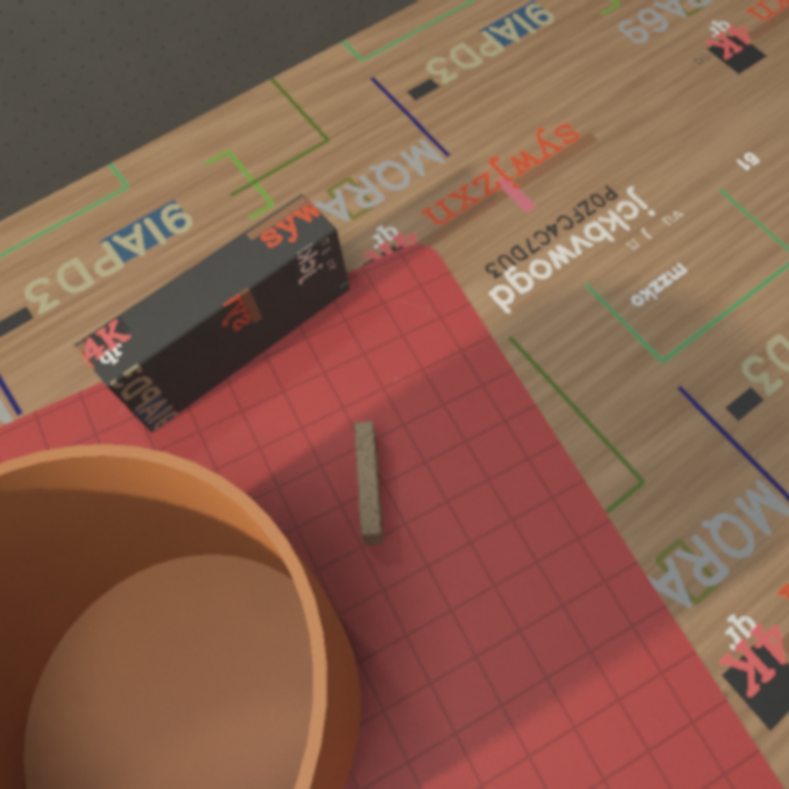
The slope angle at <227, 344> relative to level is 90 degrees.
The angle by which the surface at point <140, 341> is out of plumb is 90 degrees.
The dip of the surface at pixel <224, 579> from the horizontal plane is 0 degrees.
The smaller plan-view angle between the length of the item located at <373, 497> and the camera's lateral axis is 86 degrees.
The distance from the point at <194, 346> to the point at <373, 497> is 0.11 metres.
